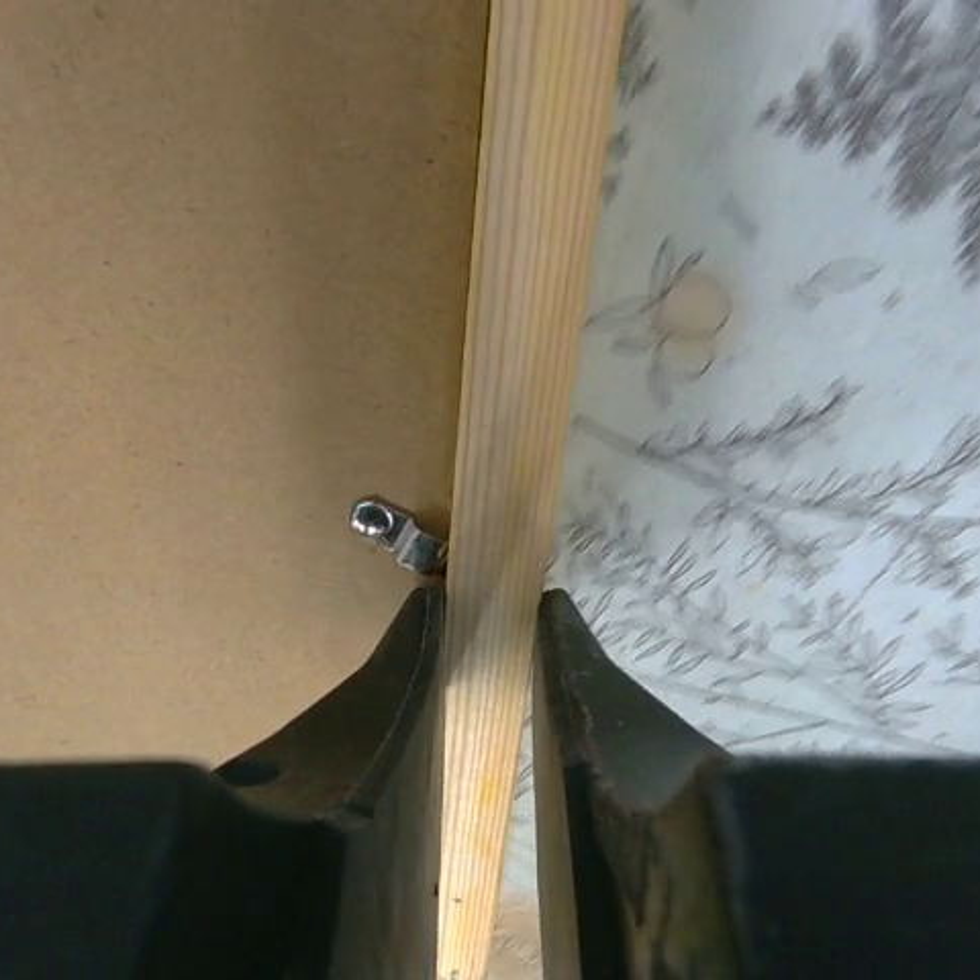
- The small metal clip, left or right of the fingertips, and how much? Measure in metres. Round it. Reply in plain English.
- The lateral offset of the small metal clip from the gripper fingertips is 0.02 m left.
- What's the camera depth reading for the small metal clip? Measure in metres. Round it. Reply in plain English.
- From where the picture was taken, the small metal clip is about 0.15 m away.
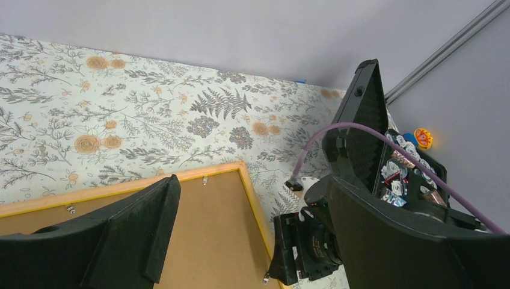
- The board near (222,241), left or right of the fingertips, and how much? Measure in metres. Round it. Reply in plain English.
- The lateral offset of the board from the gripper fingertips is 0.06 m left.
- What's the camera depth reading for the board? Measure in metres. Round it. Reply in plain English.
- From where the picture was taken, the board is about 0.46 m away.
